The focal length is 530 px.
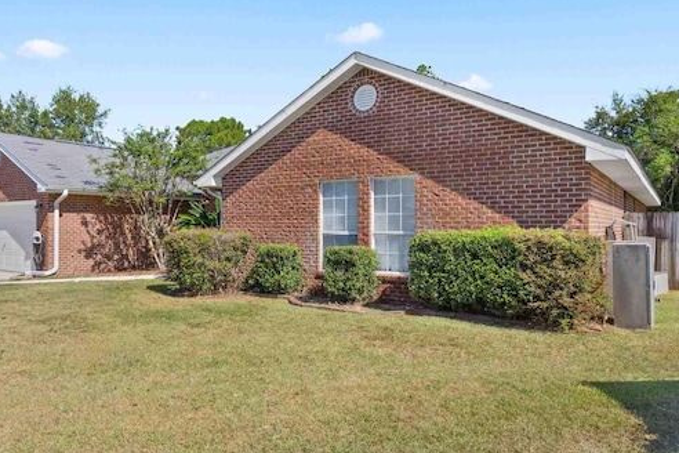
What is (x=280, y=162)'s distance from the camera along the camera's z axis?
12066 millimetres

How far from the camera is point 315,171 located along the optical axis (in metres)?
11.5

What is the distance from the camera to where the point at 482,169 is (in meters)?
9.68

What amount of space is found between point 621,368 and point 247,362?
414cm

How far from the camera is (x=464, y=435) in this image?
410cm

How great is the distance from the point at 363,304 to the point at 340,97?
14.5 ft

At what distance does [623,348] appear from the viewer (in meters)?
6.82

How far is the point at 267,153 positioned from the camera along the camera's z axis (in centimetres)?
1230

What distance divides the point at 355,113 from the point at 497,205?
351cm

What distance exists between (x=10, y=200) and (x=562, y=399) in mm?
18065

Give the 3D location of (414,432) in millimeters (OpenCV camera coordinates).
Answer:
(576, 1599, 4144)

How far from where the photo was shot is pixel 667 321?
28.9ft

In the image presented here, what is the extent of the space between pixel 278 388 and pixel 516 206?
19.4 ft

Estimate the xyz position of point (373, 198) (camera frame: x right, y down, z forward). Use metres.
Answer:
(0.68, -0.59, 10.90)

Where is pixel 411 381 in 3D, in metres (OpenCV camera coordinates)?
(0.73, 1.58, 5.44)

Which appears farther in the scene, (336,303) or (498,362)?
(336,303)

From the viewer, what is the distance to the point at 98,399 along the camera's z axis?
4.83 meters

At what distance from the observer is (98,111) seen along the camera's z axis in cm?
5003

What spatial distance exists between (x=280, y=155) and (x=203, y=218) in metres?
5.48

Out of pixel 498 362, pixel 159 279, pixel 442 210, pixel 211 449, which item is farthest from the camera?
pixel 159 279

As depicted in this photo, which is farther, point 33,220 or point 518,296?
point 33,220

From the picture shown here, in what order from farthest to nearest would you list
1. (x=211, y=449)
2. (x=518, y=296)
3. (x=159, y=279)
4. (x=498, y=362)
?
(x=159, y=279) → (x=518, y=296) → (x=498, y=362) → (x=211, y=449)

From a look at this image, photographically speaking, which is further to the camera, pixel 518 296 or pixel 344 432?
pixel 518 296
